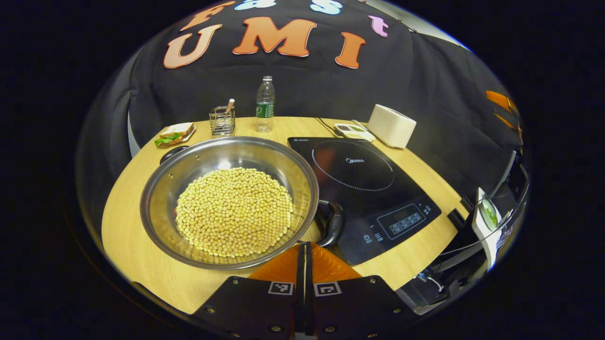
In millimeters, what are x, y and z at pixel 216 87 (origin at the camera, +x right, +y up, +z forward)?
(-407, 469, 523)

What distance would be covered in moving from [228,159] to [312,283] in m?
0.28

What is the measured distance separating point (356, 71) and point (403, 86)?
1.183 ft

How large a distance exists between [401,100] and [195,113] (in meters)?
1.23

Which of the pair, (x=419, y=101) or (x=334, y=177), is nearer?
(x=334, y=177)

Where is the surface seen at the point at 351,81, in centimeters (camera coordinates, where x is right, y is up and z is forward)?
(26.4, 55.9, 63.5)

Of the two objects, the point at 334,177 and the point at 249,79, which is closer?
the point at 334,177

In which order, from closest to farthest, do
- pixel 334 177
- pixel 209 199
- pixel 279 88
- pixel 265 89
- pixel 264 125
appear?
pixel 209 199 < pixel 334 177 < pixel 265 89 < pixel 264 125 < pixel 279 88

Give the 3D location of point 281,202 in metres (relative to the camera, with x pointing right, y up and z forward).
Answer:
(-0.031, -0.050, 0.226)

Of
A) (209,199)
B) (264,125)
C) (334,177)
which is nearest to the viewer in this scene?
(209,199)

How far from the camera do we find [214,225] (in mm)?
177

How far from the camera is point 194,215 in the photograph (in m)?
0.18

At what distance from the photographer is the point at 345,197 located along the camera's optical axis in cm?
22.8

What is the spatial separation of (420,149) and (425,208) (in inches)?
34.83

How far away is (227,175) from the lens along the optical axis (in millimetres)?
257

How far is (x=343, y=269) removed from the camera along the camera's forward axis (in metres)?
0.08

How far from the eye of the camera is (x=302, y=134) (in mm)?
490

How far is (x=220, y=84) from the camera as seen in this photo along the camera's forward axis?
1.701 feet

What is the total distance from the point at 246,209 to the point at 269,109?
36.8cm

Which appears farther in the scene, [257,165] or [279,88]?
[279,88]

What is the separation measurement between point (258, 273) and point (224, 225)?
5.14 inches

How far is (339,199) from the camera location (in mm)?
224

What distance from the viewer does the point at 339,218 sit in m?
0.18
